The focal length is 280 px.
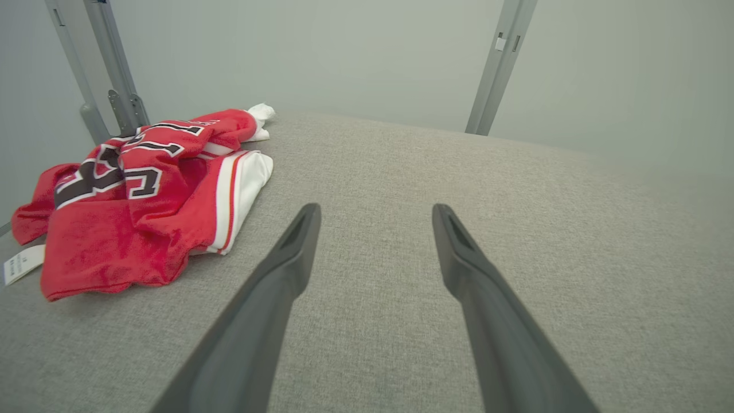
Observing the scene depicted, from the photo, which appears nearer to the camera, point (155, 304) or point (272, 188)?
point (155, 304)

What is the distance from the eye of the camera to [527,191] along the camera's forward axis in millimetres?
312

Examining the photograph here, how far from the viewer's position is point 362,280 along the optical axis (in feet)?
0.673

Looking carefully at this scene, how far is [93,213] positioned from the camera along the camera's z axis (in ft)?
0.607

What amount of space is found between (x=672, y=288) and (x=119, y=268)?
1.377 ft

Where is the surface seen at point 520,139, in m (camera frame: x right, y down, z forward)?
(0.433, -0.164, 0.776)

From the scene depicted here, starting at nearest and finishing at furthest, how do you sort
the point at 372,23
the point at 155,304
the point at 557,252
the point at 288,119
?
the point at 155,304
the point at 557,252
the point at 288,119
the point at 372,23

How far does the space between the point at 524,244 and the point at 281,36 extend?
2.317 ft

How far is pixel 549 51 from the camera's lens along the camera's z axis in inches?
25.43

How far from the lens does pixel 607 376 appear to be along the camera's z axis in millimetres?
167

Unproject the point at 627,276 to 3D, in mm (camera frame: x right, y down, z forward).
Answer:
(219, 67, 225)

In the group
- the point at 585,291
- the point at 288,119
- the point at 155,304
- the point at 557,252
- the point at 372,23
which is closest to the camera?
the point at 155,304

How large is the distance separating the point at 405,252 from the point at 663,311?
0.670ft

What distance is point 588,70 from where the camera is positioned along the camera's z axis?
0.656 meters

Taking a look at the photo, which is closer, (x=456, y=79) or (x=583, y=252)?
(x=583, y=252)

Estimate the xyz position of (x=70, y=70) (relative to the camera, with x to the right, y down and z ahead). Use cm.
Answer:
(-71.7, -30.9, 63.5)

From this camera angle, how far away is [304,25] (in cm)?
66.0

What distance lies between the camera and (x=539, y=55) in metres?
0.654

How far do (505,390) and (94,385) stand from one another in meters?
0.212

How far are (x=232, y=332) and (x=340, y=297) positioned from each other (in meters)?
0.139

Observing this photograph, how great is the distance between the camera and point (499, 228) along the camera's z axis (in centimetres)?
25.7

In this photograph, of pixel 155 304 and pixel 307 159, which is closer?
pixel 155 304

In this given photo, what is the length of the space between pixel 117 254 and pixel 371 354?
18.2cm
